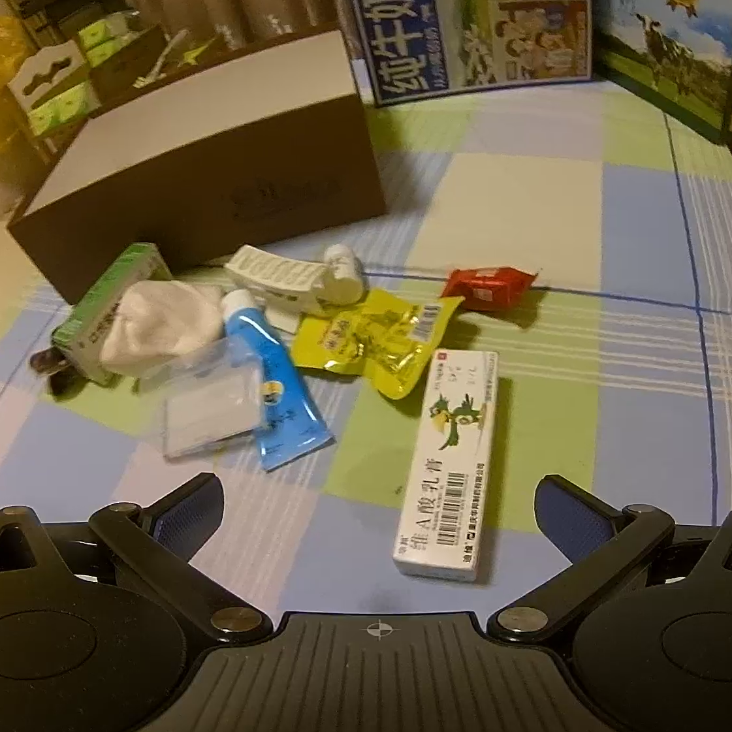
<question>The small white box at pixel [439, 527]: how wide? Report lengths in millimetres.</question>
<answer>Best guess: 38 millimetres.</answer>
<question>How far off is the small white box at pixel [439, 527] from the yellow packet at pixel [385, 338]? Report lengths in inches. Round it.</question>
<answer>My estimate is 5 inches.</answer>
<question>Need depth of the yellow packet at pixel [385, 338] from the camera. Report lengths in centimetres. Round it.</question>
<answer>Maybe 31 centimetres.</answer>
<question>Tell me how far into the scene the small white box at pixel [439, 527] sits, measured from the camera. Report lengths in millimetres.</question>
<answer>Around 220 millimetres.</answer>
